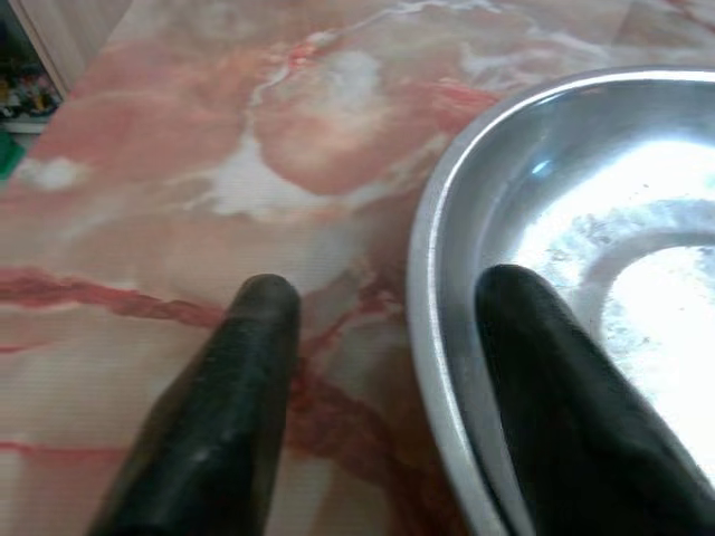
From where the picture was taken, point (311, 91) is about 18.3 cm away.
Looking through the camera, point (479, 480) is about 7.6 cm away.
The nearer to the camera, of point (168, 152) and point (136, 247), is point (136, 247).
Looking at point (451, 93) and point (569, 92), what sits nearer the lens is point (569, 92).
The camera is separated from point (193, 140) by 16.2 cm.
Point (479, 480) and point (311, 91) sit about 15.8 cm from each other.
